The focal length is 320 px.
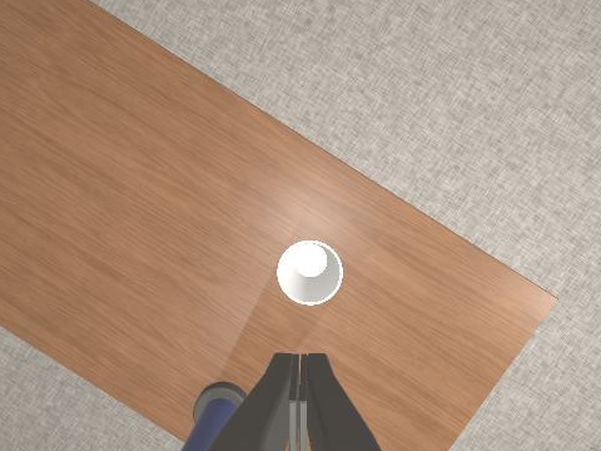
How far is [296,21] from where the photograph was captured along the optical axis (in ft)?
4.45

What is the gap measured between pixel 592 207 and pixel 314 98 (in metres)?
1.27

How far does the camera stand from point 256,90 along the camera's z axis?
4.533 feet

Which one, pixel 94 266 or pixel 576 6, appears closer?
pixel 94 266

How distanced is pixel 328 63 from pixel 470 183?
79.7cm

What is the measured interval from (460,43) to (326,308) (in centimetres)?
137.7

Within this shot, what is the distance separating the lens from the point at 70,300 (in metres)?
0.52

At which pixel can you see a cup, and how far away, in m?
[309, 272], 0.496 m

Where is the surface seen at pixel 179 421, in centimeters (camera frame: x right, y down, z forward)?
(-19.9, 32.3, 52.4)

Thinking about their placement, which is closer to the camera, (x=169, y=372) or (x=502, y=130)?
(x=169, y=372)

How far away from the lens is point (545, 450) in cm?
143.7

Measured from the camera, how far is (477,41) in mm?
1335

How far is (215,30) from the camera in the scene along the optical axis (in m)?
1.37

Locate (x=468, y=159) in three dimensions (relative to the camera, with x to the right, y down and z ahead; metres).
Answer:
(0.723, -0.282, 1.367)

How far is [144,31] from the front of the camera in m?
1.38

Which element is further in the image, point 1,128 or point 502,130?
point 502,130

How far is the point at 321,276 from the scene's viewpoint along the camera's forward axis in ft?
1.59

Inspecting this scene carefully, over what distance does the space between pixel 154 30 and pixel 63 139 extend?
3.807ft
